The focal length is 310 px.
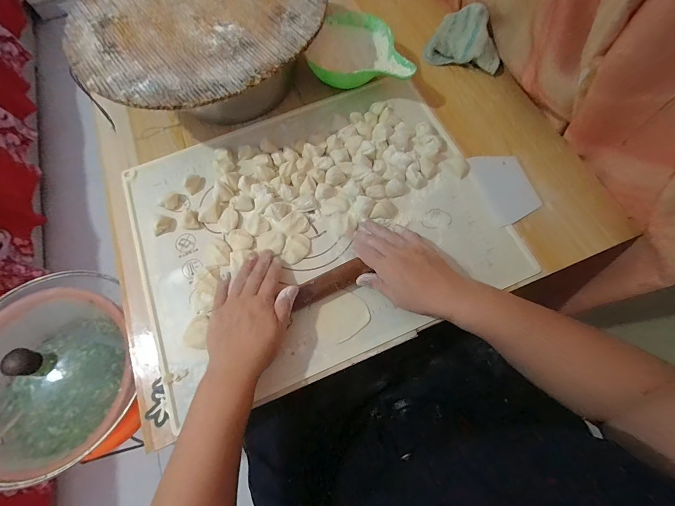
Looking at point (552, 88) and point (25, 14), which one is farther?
point (25, 14)

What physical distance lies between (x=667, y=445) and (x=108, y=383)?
0.73 m

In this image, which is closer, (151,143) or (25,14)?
(151,143)

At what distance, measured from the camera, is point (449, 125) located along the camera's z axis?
51.2cm

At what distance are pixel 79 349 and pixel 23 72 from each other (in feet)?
4.30

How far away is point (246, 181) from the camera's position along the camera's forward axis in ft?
1.48

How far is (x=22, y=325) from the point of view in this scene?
0.54m

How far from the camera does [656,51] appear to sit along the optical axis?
371 mm

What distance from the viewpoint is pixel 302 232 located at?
437 millimetres

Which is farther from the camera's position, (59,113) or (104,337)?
(59,113)

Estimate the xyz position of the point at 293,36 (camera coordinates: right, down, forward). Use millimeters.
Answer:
(-57, -286, 403)

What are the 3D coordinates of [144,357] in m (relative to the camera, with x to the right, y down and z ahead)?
(-0.245, 0.133, 0.388)

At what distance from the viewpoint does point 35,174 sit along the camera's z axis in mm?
1052

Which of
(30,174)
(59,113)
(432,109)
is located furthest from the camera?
(59,113)

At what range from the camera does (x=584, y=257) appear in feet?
1.35

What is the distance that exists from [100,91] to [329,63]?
1.095ft

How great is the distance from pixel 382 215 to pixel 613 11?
0.32 meters

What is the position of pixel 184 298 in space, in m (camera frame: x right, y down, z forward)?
(-0.207, 0.062, 0.415)

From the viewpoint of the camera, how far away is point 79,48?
1.360ft

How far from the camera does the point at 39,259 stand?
964 mm

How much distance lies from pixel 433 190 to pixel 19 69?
5.454 feet

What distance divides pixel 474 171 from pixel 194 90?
1.311 ft

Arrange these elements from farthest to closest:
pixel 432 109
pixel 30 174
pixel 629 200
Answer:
pixel 30 174 > pixel 432 109 > pixel 629 200
